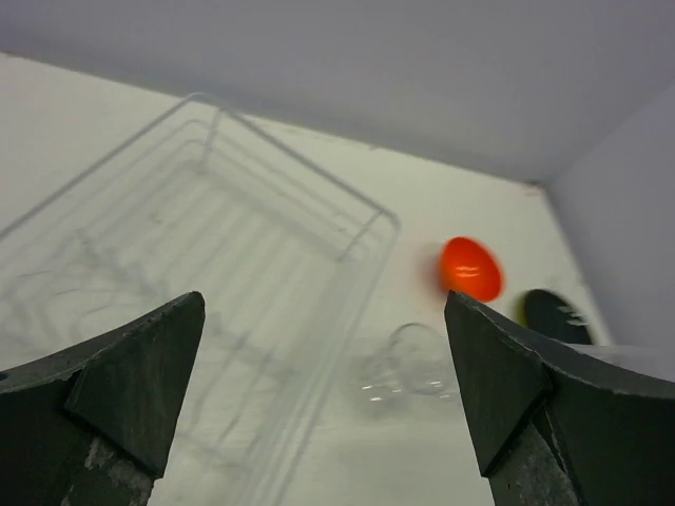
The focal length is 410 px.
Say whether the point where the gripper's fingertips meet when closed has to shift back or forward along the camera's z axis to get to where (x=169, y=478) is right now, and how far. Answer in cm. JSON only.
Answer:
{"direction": "forward", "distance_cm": 23.7}

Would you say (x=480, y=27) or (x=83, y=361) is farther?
(x=480, y=27)

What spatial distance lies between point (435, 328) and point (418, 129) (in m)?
0.393

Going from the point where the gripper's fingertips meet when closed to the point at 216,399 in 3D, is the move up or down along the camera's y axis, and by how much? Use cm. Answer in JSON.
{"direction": "down", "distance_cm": 12.8}

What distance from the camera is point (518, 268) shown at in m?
0.764

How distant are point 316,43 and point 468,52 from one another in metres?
0.246

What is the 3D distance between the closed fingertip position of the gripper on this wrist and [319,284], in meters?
0.421

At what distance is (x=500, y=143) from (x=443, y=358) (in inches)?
19.68

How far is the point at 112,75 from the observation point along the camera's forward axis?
2.021ft

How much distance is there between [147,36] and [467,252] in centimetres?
57.3

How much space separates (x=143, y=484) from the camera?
104 mm

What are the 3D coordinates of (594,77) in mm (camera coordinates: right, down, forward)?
(450, -322, 731)

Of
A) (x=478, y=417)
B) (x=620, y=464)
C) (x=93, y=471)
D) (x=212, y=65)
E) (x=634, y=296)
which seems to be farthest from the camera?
(x=634, y=296)

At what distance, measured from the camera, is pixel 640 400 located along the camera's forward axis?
0.182 ft

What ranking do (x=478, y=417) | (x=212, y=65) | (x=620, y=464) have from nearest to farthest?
1. (x=620, y=464)
2. (x=478, y=417)
3. (x=212, y=65)

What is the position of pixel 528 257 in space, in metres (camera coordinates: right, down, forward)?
(0.358, 0.003, 0.794)

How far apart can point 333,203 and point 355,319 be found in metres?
0.199

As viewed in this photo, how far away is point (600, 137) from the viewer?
868mm

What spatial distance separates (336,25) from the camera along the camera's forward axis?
23.46 inches

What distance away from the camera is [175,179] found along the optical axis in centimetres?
56.3

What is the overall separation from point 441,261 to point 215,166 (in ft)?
1.191

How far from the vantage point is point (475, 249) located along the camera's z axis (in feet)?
2.168

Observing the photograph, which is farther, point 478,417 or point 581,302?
point 581,302

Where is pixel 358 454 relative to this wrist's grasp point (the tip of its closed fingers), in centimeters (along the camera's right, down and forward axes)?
(2.4, 20.2, 31.9)

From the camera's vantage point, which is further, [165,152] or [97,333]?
[165,152]

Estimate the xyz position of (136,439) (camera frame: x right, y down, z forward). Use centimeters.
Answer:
(-5.1, 4.5, 10.0)

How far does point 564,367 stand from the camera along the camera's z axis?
8.2 centimetres
